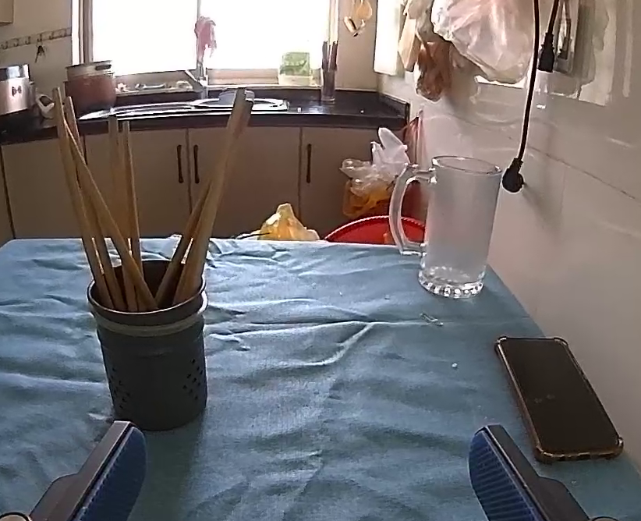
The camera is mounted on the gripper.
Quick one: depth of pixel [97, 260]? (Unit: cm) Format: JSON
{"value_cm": 30.2}
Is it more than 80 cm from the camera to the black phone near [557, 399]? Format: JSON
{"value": false}
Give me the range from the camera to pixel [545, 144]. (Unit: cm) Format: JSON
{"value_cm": 66.7}
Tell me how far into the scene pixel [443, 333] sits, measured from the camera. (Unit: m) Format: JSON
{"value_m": 0.469}
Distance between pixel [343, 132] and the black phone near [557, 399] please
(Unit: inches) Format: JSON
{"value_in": 50.3}
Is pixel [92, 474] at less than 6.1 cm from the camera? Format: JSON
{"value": false}
